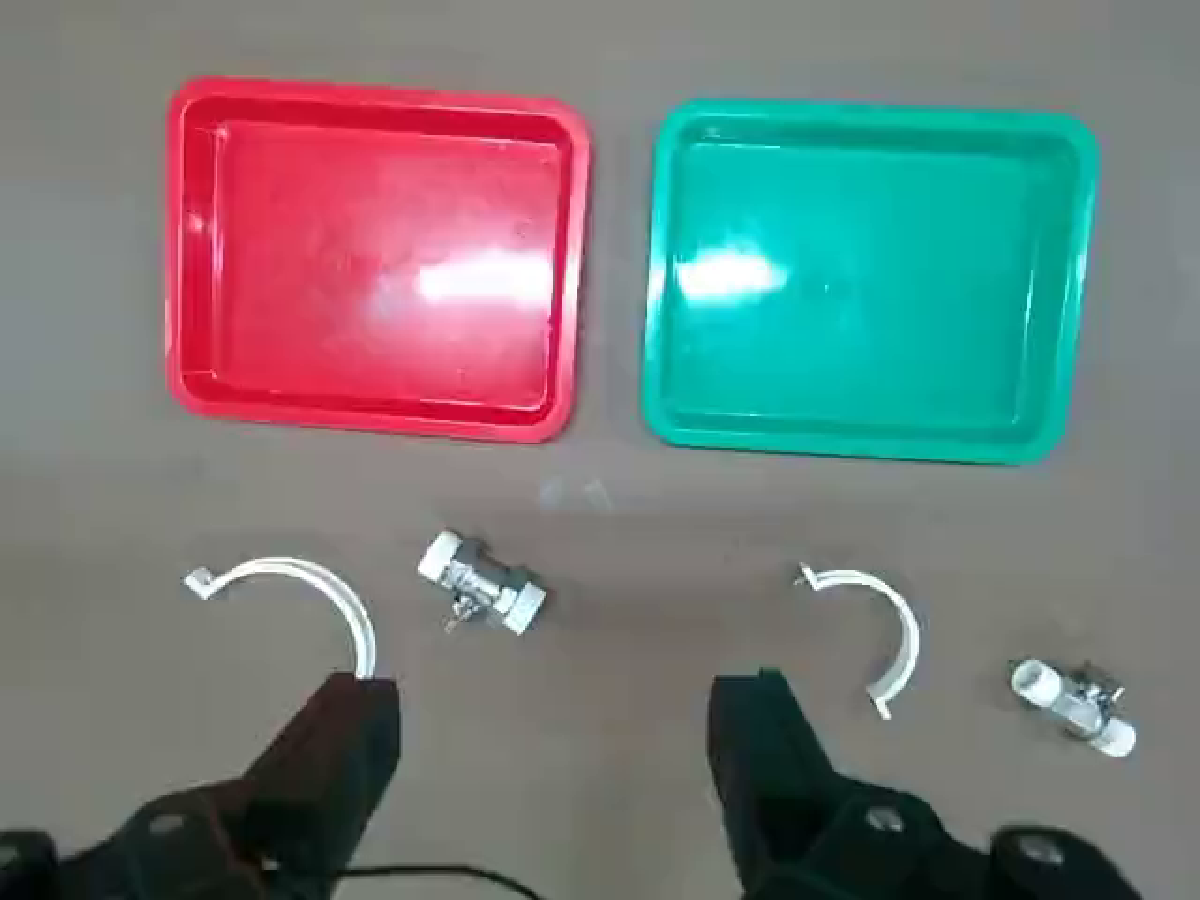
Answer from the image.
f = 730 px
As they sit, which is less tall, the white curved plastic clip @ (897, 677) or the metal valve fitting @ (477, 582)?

white curved plastic clip

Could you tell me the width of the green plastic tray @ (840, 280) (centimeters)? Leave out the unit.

33.0

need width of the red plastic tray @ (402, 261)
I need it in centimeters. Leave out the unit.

32.7

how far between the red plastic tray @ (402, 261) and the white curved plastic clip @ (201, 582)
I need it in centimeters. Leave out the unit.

32.1

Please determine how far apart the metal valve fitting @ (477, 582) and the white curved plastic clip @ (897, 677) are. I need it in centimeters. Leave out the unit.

35.6

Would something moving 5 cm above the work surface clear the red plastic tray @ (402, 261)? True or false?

true

